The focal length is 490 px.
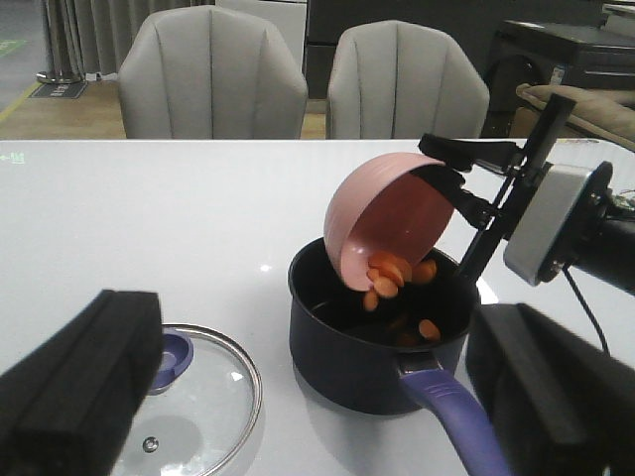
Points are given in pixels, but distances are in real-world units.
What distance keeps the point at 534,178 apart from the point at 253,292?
0.321 meters

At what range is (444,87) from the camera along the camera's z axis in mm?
1410

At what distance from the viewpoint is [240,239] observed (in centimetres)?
63.7

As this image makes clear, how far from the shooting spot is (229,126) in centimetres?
137.8

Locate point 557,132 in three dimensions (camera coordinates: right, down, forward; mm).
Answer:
(171, -60, 352)

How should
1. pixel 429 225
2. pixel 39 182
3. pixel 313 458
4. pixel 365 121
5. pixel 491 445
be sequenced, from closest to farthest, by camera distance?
pixel 491 445
pixel 313 458
pixel 429 225
pixel 39 182
pixel 365 121

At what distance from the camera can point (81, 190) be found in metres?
0.714

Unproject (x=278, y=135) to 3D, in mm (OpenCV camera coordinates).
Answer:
(-111, -224, 1348)

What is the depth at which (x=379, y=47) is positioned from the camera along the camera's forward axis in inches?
54.59

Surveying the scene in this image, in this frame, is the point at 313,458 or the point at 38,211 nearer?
the point at 313,458

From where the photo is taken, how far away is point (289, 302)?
534 millimetres

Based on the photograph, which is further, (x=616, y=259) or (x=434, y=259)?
(x=434, y=259)

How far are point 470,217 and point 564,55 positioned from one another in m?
1.880

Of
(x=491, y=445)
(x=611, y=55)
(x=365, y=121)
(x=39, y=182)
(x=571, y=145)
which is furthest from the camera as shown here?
(x=611, y=55)

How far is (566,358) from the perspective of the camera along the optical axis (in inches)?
3.20

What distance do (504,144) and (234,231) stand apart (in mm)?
391

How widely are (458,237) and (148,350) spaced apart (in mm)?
628

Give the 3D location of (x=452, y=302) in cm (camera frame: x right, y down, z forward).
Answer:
(12.6, 8.2, 45.8)

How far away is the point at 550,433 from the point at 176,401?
15.55 inches

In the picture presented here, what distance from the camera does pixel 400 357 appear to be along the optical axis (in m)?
0.370

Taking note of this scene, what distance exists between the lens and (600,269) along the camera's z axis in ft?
1.026

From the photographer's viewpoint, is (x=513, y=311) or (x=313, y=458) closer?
(x=513, y=311)

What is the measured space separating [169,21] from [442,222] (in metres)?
1.089
